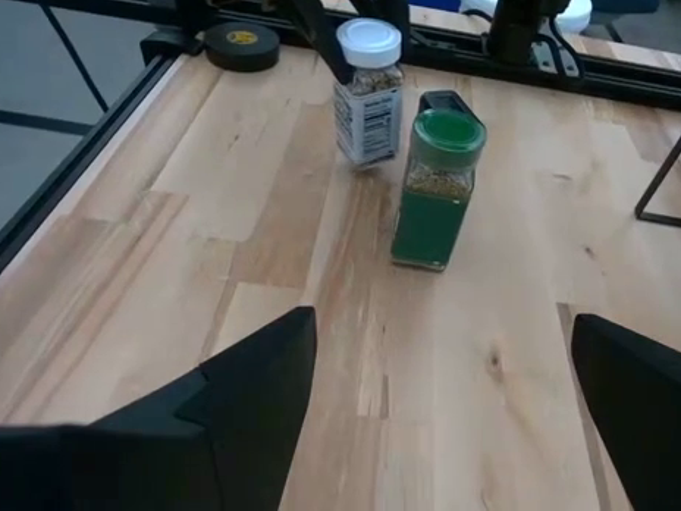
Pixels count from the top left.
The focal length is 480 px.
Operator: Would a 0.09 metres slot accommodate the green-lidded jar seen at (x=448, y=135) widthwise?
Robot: Yes
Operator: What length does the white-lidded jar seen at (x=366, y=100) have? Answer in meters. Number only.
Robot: 0.107
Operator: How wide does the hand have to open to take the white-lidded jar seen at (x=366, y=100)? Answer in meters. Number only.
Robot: 0.048
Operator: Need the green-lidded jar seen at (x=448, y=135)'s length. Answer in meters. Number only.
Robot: 0.109
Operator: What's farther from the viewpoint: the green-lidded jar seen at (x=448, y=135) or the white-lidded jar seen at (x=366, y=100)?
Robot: white-lidded jar
